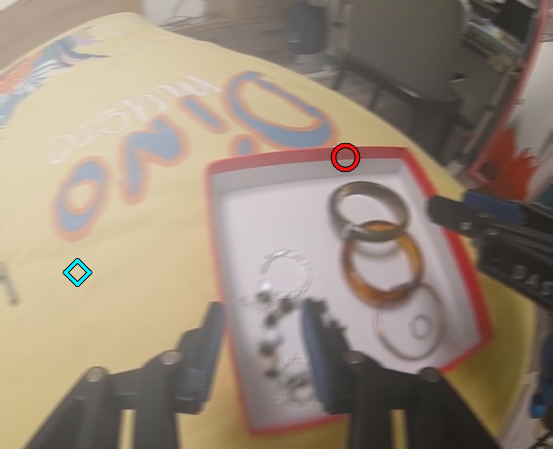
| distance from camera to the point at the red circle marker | 23.6 cm |
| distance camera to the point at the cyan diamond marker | 17.5 cm |
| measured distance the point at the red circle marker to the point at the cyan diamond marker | 26.9 cm |
